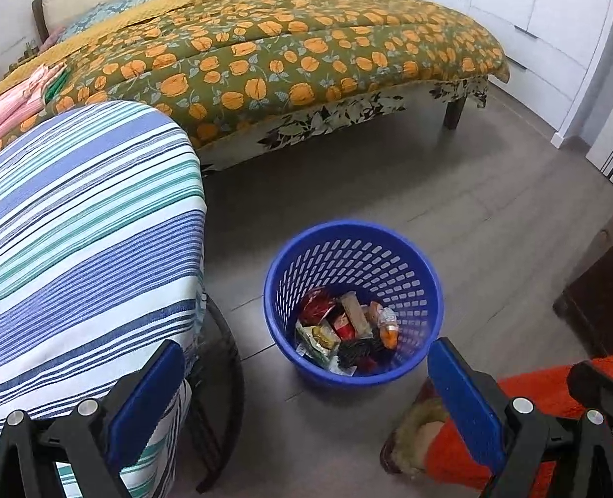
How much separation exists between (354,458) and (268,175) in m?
0.782

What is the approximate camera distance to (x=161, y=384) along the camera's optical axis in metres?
0.088

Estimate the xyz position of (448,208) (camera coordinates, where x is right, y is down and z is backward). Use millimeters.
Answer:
(430, -126, -840)

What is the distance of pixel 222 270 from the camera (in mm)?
710

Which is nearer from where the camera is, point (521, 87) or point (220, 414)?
point (220, 414)

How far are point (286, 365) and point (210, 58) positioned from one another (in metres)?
0.628

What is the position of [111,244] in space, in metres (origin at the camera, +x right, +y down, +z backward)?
(-0.148, -0.005, -0.194)

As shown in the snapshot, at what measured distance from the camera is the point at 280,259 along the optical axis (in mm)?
432

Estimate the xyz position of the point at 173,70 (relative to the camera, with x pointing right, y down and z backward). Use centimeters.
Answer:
(-24.1, -32.8, -44.2)

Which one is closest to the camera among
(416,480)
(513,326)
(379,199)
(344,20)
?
(416,480)

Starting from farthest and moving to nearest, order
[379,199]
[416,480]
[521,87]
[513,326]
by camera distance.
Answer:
[521,87]
[379,199]
[513,326]
[416,480]

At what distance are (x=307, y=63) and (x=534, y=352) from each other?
86.7 centimetres

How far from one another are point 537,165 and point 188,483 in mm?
1652

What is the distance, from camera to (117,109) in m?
0.333

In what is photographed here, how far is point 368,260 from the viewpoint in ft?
1.741

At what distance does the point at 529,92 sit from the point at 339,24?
1.357 m

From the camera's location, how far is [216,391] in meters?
0.552

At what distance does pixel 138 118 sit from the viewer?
0.307 m

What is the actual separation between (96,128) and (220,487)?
65.5 centimetres

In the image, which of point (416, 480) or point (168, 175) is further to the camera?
point (416, 480)

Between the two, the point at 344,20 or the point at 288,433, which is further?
the point at 344,20

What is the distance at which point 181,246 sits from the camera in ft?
0.631

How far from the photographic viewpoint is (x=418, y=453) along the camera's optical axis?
1.266ft
